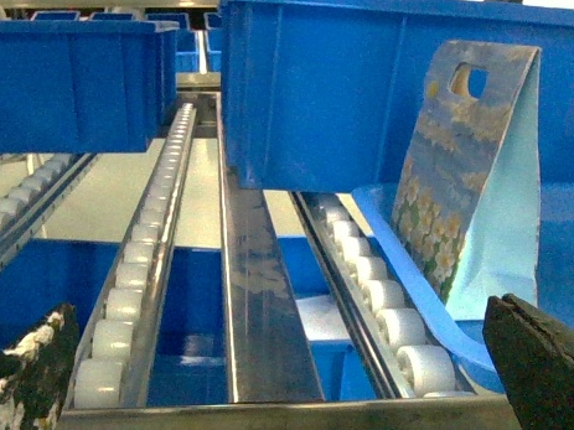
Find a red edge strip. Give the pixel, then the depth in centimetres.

No red edge strip in view, so I can't say.

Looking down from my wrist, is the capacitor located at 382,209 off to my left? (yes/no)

This photo doesn't show any capacitor.

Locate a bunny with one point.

I'd need a view that shows the bunny, and this one doesn't.

